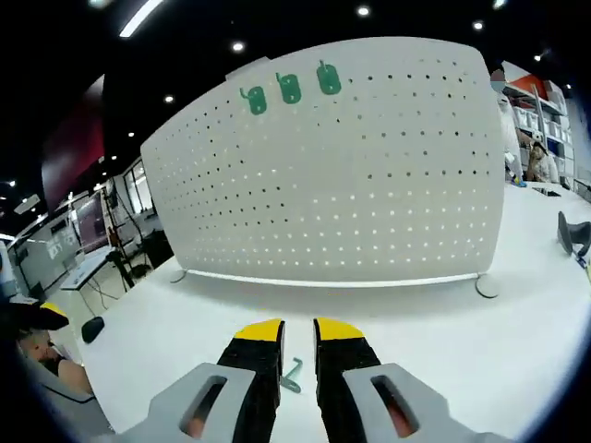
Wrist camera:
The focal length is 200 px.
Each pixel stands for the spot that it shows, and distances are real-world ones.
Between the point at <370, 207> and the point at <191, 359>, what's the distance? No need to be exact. My estimate is 34 cm.
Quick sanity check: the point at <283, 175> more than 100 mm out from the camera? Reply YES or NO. YES
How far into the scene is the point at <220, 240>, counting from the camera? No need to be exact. Approximately 36 cm.
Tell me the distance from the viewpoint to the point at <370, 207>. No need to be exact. Close to 24 cm.
